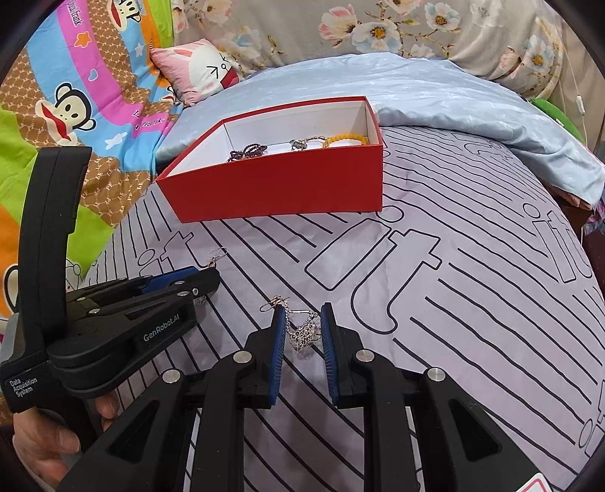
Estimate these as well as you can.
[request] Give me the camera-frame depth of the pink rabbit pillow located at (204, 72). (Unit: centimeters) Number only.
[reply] 67.1
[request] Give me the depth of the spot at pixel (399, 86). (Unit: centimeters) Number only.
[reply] 40.8
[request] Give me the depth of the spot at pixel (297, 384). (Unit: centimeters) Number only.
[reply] 12.7
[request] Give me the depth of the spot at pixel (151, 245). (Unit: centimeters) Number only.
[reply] 24.4
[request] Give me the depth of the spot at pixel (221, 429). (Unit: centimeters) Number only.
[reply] 4.5
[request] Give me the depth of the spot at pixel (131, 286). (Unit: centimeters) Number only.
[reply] 14.0
